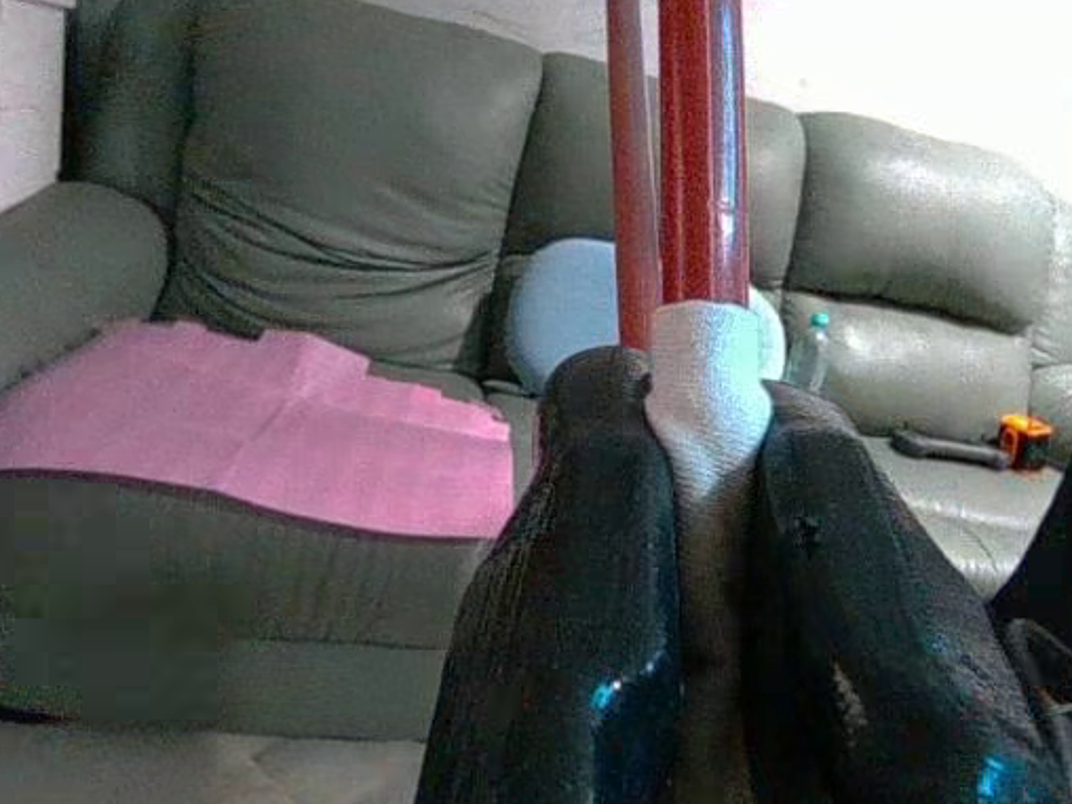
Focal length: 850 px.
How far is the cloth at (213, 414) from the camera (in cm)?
95.0
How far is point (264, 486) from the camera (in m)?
0.913
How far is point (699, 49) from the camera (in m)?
0.087
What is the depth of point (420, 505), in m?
0.957
